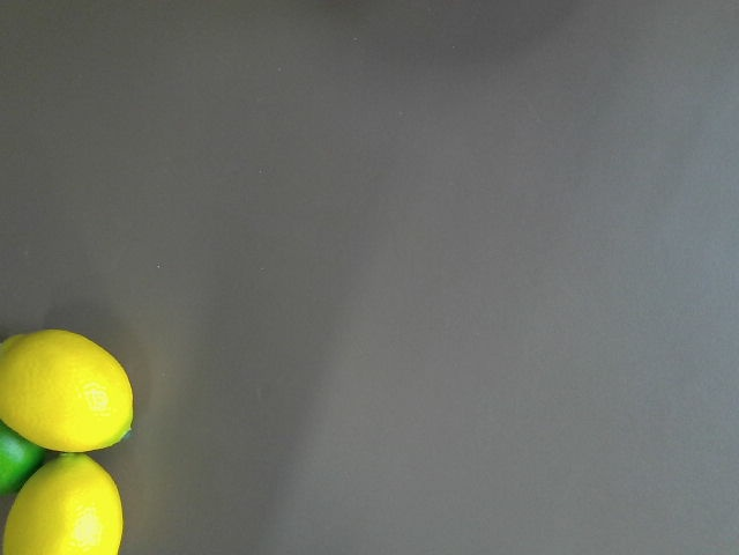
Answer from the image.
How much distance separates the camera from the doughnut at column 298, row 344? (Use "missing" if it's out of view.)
missing
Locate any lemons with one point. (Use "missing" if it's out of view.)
column 62, row 389
